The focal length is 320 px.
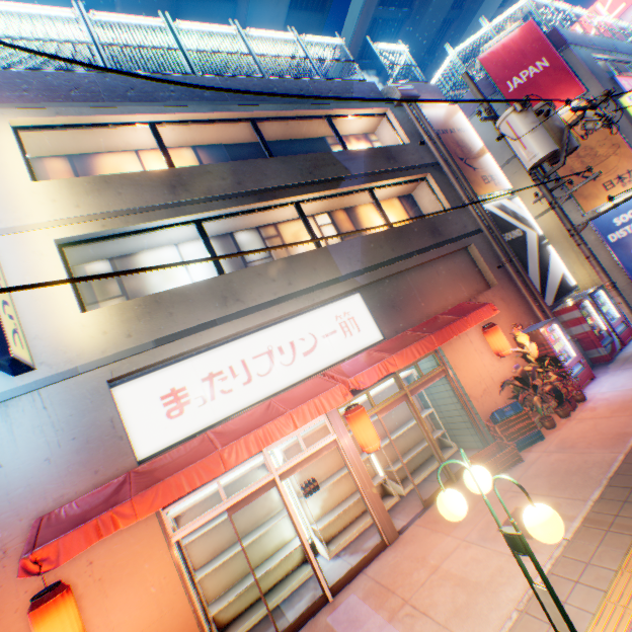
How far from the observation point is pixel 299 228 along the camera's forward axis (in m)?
9.93

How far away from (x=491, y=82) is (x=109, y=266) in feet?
59.3

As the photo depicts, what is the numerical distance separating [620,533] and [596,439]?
9.45 ft

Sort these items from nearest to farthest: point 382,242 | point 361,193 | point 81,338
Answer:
point 81,338 → point 382,242 → point 361,193

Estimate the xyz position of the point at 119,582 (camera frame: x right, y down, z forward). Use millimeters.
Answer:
(-3001, 4068, 4962)

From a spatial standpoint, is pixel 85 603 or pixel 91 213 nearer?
pixel 85 603

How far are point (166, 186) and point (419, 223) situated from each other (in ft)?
24.5

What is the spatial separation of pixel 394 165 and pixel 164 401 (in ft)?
33.0

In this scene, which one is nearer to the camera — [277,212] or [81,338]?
[81,338]

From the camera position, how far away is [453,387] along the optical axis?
8.91 m

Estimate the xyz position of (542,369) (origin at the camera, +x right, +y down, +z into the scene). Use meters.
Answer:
(6.03, 1.41, 8.59)

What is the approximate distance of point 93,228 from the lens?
263 inches

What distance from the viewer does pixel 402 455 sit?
9.37 meters

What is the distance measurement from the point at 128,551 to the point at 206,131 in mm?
9941

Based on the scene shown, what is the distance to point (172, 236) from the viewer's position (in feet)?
26.2

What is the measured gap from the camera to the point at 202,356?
679 cm

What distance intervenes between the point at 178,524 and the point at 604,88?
22.5 metres

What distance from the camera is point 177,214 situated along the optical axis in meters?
7.47

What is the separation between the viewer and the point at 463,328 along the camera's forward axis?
8210 mm

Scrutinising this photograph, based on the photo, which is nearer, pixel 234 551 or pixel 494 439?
pixel 234 551

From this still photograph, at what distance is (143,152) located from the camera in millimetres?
8875

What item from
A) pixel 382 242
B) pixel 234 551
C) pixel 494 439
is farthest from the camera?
pixel 382 242

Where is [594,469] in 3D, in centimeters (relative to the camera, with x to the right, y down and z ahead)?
(508, 280, 589)
